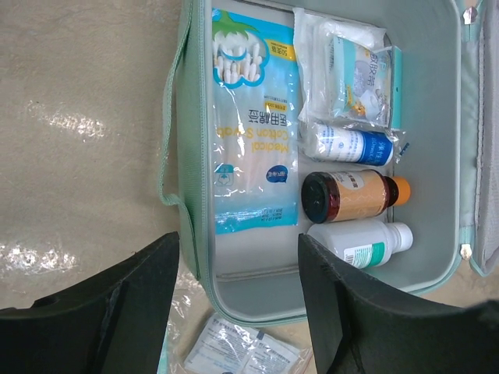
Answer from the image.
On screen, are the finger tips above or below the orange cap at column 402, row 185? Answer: The finger tips appear below the orange cap at column 402, row 185 in the image.
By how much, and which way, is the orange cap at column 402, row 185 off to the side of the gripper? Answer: Centering the tool tip on the orange cap at column 402, row 185 calls for a sideways translation of 14.9 centimeters to the right.
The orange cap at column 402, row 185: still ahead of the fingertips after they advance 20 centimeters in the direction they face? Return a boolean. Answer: False
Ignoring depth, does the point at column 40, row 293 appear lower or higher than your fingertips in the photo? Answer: The point at column 40, row 293 is lower in the photo.
